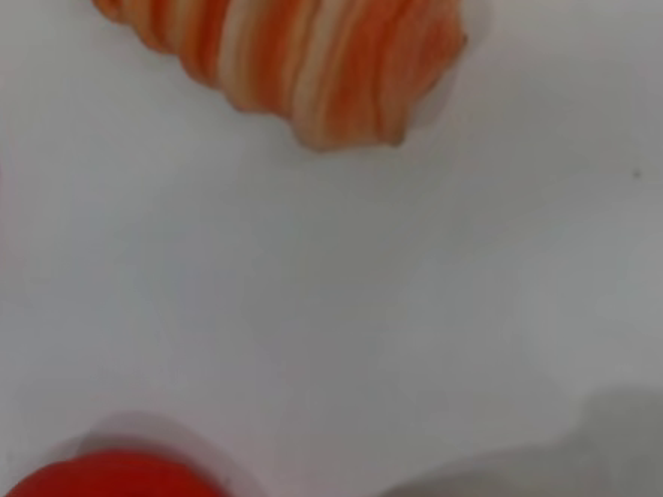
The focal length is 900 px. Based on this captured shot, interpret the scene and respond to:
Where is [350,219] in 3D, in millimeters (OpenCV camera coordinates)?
(5, -8, 234)

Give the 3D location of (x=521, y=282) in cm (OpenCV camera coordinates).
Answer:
(4.4, 0.8, 21.4)

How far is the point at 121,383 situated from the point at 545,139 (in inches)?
5.64

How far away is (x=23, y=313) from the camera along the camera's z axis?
0.291m

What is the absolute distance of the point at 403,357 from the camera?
0.228 m

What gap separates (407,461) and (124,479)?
76 mm

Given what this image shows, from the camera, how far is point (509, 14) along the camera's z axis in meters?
0.215

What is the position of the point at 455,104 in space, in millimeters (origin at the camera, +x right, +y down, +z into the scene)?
(30, -35, 221)

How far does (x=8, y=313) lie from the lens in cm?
29.4

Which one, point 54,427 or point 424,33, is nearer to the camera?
point 424,33

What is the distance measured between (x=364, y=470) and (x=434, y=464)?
0.019m

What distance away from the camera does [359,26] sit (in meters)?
0.193

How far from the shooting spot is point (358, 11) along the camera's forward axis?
19.2cm

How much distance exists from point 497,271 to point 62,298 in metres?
0.141

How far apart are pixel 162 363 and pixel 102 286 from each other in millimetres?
32

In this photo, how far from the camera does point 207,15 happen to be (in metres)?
0.210

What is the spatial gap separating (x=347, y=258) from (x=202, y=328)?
5.1 cm

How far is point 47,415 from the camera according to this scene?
28.6cm

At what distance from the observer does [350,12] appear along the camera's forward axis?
0.631 feet

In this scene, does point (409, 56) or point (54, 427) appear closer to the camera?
point (409, 56)
